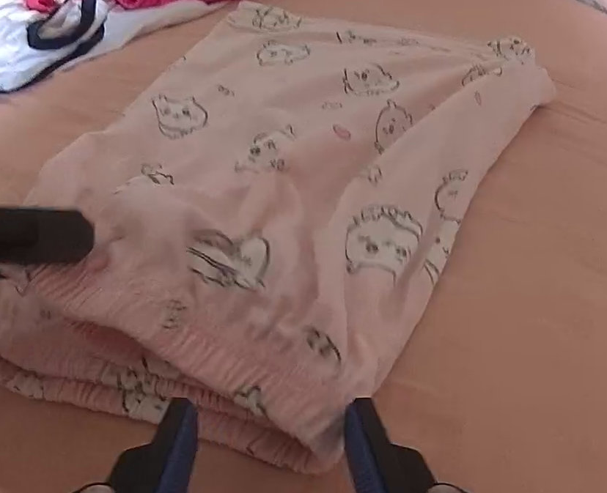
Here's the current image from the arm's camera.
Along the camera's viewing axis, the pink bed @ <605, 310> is 18 cm out.
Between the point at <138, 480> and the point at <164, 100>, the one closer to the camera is the point at <138, 480>.
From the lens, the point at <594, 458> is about 14 cm away.
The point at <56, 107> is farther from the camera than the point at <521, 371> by 14 cm.
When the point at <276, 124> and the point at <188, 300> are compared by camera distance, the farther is the point at <276, 124>.
